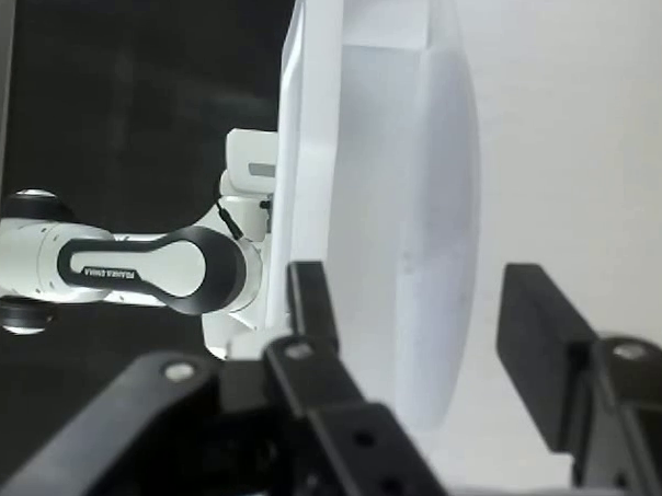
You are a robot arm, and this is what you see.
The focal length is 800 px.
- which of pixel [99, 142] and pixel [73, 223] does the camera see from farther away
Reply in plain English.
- Probably pixel [99, 142].
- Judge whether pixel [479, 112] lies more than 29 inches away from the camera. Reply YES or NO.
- NO
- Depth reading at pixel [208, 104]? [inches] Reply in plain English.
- 92 inches.
